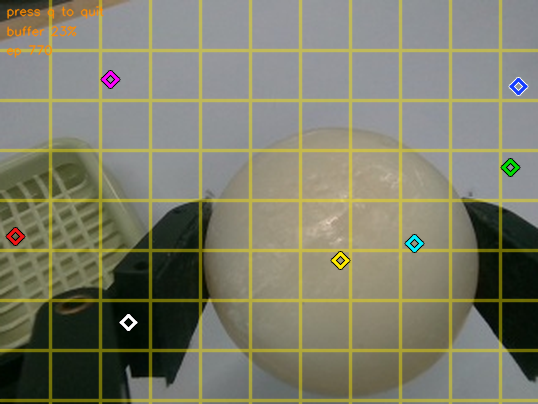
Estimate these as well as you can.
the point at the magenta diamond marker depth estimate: 0.293 meters
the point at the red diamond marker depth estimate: 0.203 meters
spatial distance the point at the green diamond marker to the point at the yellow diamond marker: 0.217 meters
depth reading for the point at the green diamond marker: 0.230 meters
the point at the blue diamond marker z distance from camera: 0.271 meters
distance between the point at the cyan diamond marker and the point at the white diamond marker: 0.058 meters
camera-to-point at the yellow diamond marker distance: 0.073 meters
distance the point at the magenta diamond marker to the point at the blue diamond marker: 0.320 meters
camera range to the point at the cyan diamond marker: 0.074 meters
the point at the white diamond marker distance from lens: 0.070 meters
